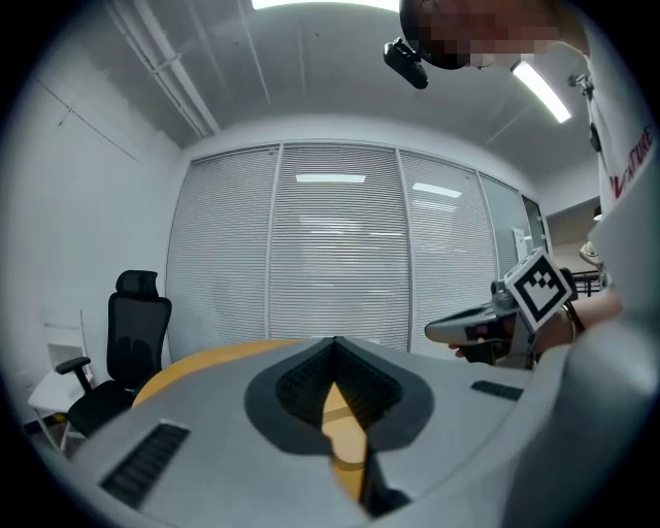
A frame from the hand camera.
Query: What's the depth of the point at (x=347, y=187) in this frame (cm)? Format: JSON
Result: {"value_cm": 108.8}
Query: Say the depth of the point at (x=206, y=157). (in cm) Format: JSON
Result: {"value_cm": 107.2}
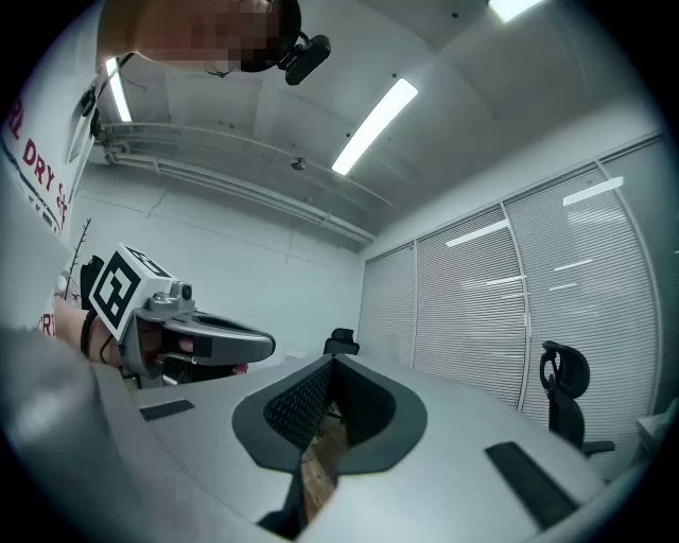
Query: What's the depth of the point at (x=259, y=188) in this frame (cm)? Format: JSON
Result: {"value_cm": 190.8}
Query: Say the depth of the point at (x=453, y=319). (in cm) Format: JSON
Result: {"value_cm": 119.9}
